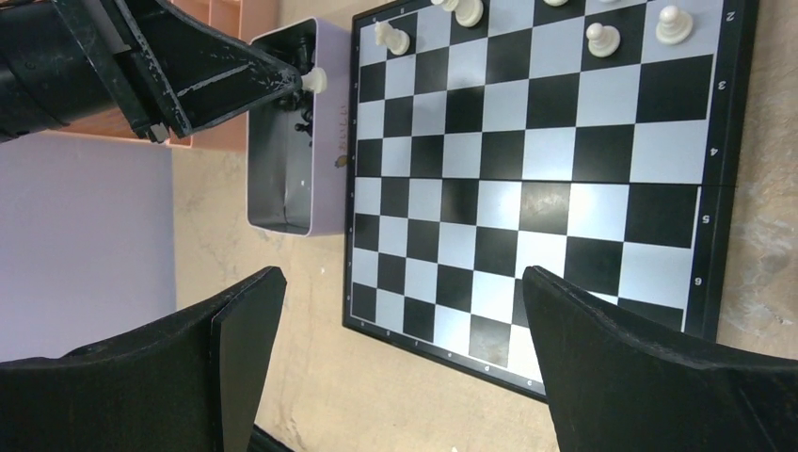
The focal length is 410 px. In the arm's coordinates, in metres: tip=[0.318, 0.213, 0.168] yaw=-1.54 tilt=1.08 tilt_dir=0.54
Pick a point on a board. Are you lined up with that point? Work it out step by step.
Board: at (544, 155)
Going straight down, the gripper lands at: (555, 254)
Gap right in the image ≈ -0.006 m
Gap up in the image ≈ 0.061 m
Image right, in the arm's axes = (cos(yaw), sin(yaw)) = (cos(-1.54), sin(-1.54)) = (0.031, -1.000)
Image up, in the arm's axes = (-sin(yaw), cos(yaw)) = (1.000, 0.031)
Move = gap right * image right + gap up * image up = -0.006 * (0.031, -1.000) + 0.061 * (1.000, 0.031) = (0.061, 0.008) m
Goal = tip + move = (0.318, 0.213) + (0.061, 0.008) = (0.379, 0.221) m
Length of the move = sqrt(0.061^2 + 0.008^2) = 0.062 m
Lined up (within 0.02 m)? 0.062 >= 0.02, so no
